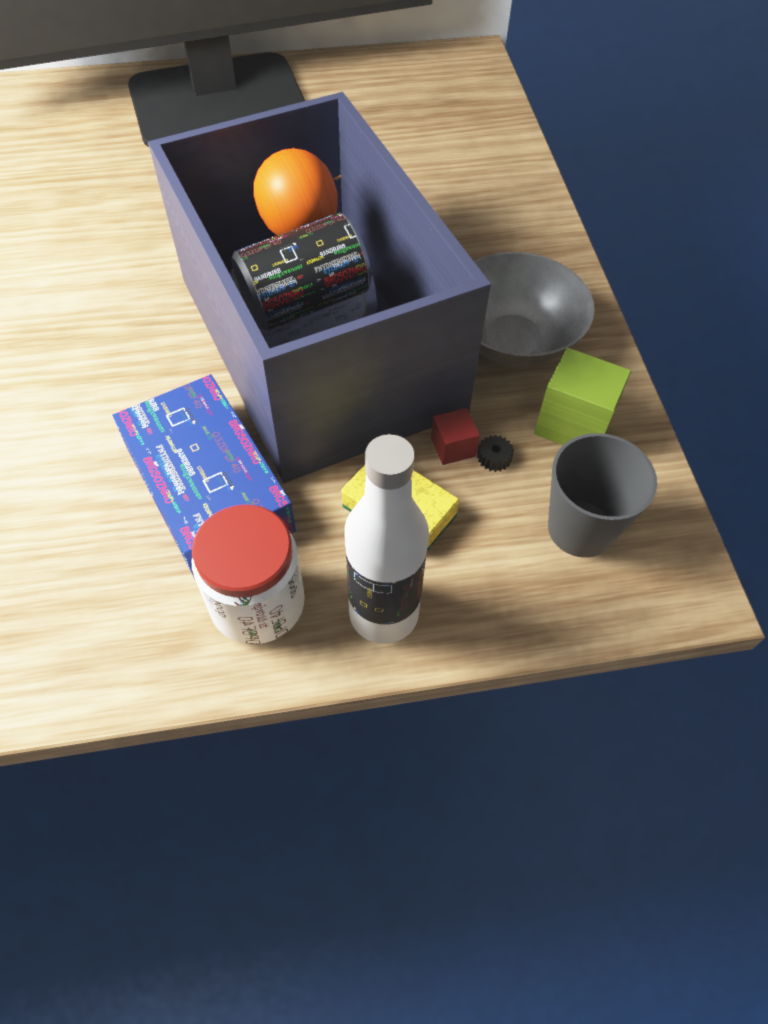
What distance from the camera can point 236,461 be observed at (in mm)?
707

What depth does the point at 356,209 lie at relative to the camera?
859 mm

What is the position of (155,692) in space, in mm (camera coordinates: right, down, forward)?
(-185, 146, 647)

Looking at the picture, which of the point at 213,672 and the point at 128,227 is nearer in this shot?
the point at 213,672

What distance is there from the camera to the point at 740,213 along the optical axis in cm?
217.9

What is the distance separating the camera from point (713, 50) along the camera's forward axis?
2.604m

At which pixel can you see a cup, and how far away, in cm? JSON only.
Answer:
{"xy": [598, 489], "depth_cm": 72.7}

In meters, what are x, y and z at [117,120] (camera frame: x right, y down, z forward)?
(-0.350, -0.514, 1.049)

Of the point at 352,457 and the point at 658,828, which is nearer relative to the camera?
the point at 352,457

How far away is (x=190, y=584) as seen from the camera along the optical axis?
27.50 inches

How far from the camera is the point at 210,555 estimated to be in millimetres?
599

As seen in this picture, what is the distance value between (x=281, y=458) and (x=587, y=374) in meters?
0.291

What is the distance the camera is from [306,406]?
67.8cm

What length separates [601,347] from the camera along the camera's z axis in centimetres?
85.2

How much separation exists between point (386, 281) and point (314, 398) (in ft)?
0.798

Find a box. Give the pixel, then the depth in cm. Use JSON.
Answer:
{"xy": [580, 397], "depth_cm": 72.2}

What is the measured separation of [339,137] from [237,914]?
3.713 feet

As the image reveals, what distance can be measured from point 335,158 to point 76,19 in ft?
1.249

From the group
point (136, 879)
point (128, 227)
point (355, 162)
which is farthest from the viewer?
point (136, 879)
